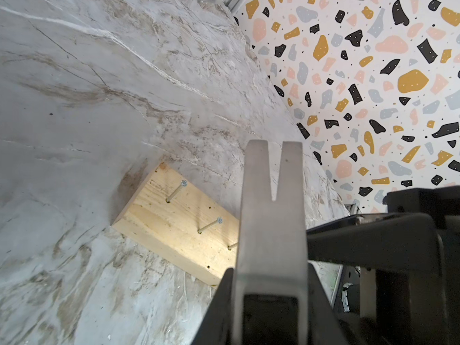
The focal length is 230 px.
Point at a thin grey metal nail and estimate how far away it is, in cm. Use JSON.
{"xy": [168, 198], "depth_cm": 26.4}
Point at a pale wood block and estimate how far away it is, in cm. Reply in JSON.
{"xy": [161, 225], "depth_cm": 25.0}
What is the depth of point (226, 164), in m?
0.41
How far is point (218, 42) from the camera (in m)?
0.56
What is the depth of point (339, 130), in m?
0.71
